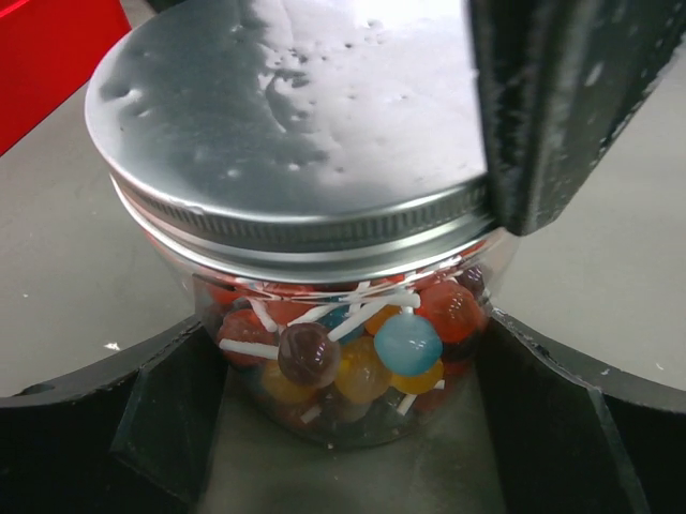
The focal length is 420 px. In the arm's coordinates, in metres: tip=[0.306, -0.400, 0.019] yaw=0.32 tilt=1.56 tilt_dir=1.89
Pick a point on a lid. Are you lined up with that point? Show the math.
Lid: at (289, 139)
Spot straight below the gripper: (351, 311)
Error right in the picture ≈ -0.001 m
Error up in the picture ≈ -0.029 m, after correcting for the viewing angle (in raw pixels, the point is above the landing spot)
Picture right, in the arm's axes = (cos(yaw), sin(yaw)) = (cos(0.32), sin(0.32)) = (0.949, 0.315)
Picture up, in the arm's axes = (-sin(yaw), cos(yaw)) = (-0.315, 0.949)
Move = error right × picture right + error up × picture up = -0.001 × (0.949, 0.315) + (-0.029) × (-0.315, 0.949) = (0.008, -0.028) m
Target = tip + move = (0.306, -0.400) + (0.008, -0.028) = (0.314, -0.428) m
Length of the move = √(0.008² + (-0.028)²) = 0.029 m
Lined up (within 0.02 m)? 0.029 ≥ 0.02, so no
